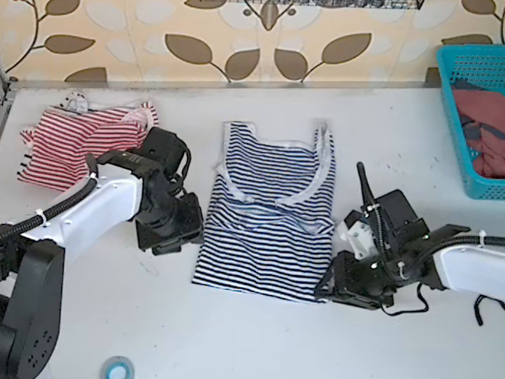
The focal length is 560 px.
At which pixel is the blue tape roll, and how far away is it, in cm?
(117, 374), 85.1 cm
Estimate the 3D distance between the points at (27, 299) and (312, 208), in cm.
63.9
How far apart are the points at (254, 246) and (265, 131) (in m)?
0.26
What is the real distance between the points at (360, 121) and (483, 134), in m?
0.24
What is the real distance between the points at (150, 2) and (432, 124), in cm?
62.1
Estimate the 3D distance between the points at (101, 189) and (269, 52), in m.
0.67
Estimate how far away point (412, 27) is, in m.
1.15
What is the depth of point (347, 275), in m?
0.82
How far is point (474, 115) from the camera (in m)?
1.14
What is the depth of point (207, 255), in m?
0.95
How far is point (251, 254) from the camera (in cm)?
95.8
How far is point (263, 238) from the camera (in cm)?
97.5
